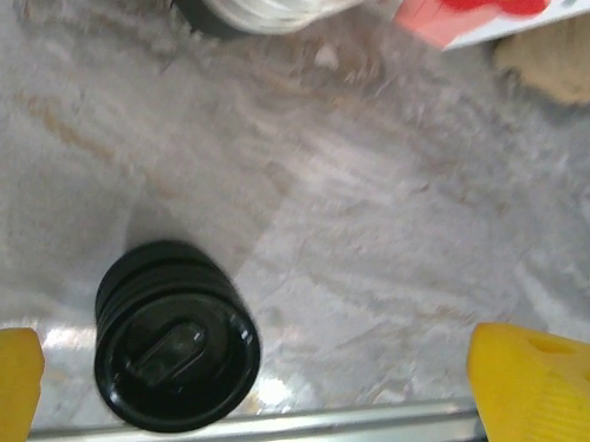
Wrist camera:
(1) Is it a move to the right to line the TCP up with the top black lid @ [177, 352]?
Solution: Nope.
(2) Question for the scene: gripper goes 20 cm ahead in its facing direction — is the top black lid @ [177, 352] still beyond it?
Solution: Nope.
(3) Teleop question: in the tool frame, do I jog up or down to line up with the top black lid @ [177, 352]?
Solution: Down.
